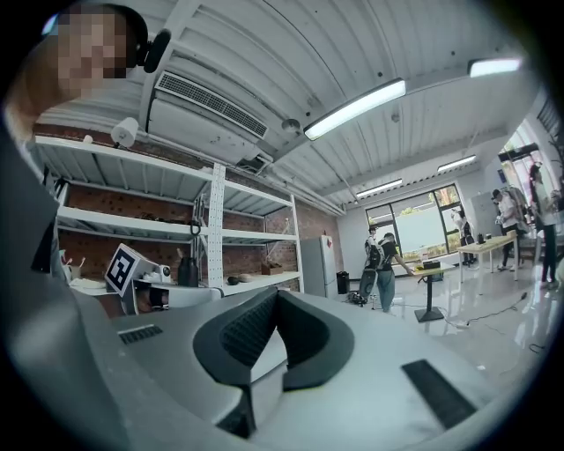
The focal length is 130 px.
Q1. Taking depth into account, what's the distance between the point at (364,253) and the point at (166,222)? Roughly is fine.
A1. 5.1 m.

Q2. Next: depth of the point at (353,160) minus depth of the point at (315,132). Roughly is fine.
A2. 1.1 m.

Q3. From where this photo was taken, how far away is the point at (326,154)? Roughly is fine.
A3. 2.2 m.

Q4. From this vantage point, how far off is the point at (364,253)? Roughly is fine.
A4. 4.1 m.

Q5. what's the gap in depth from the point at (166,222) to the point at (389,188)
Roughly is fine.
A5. 2.8 m.

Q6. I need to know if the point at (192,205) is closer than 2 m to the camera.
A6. Yes.

